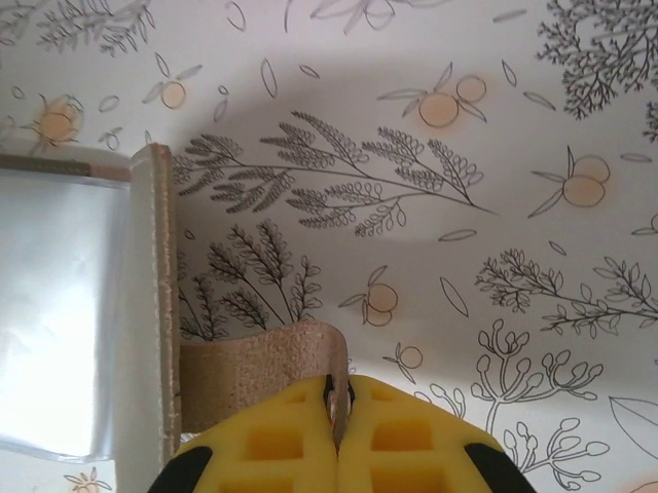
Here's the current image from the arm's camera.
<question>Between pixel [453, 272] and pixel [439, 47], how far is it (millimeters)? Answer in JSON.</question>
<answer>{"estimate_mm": 69}</answer>
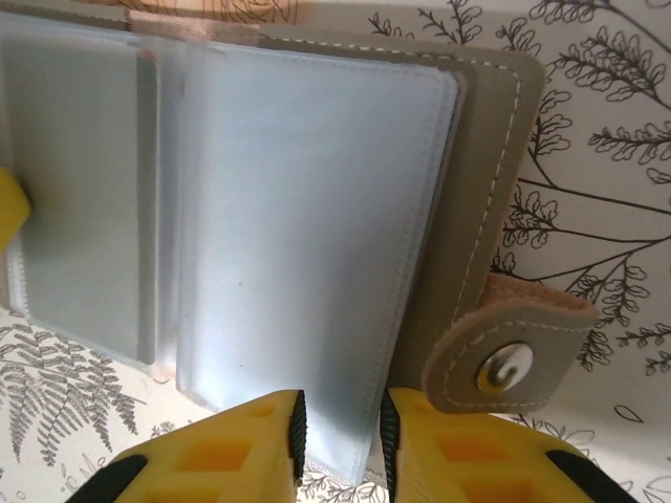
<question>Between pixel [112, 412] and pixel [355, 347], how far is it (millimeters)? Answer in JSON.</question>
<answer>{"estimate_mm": 116}</answer>
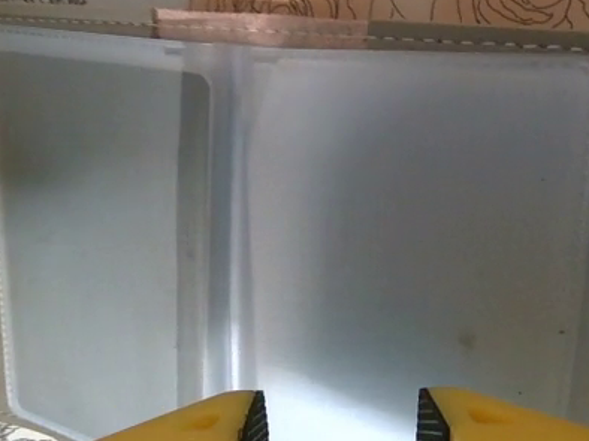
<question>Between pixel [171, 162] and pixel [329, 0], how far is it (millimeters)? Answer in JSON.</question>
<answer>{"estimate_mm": 45}</answer>
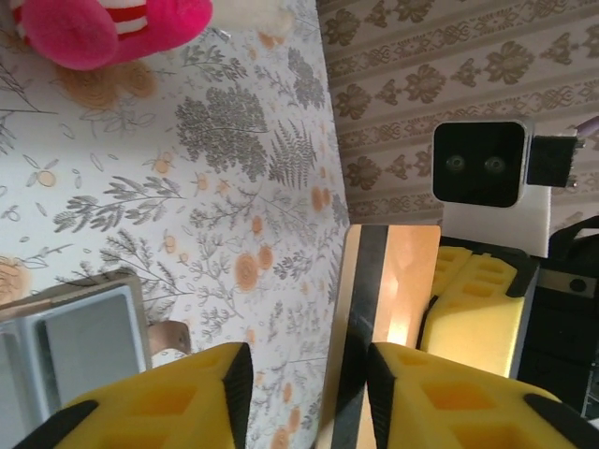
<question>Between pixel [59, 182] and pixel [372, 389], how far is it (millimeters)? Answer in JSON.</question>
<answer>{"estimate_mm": 217}</answer>
